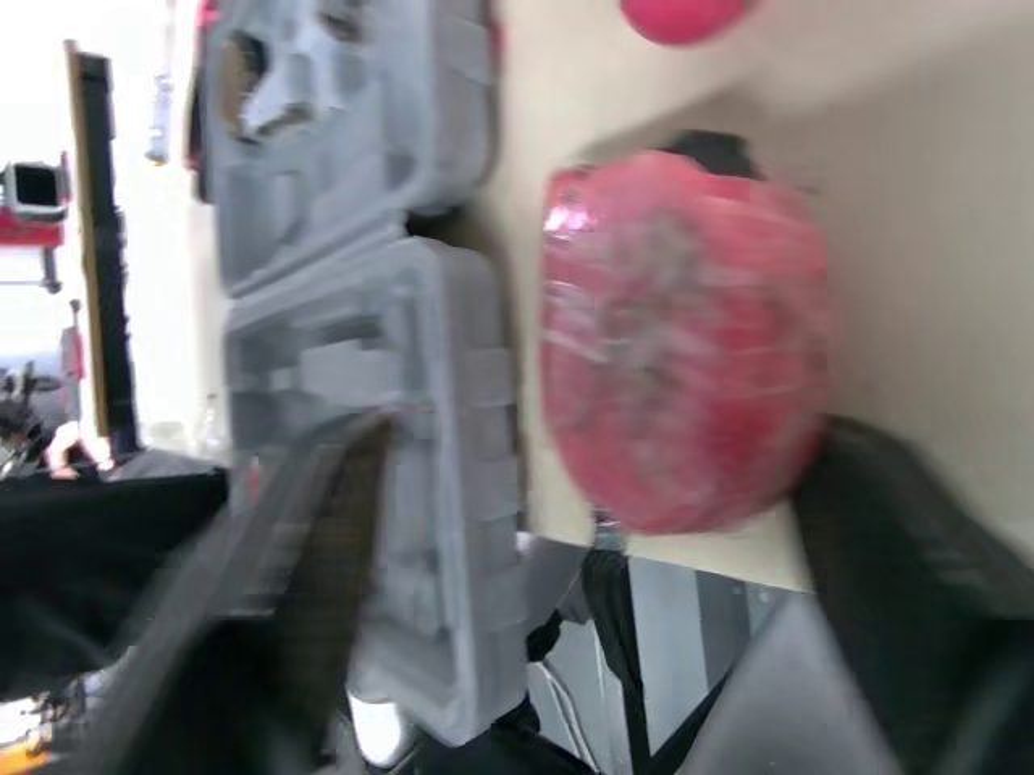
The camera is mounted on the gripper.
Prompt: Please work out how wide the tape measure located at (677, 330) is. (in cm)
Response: around 4.3 centimetres

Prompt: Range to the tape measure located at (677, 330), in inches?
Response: around 3.2 inches

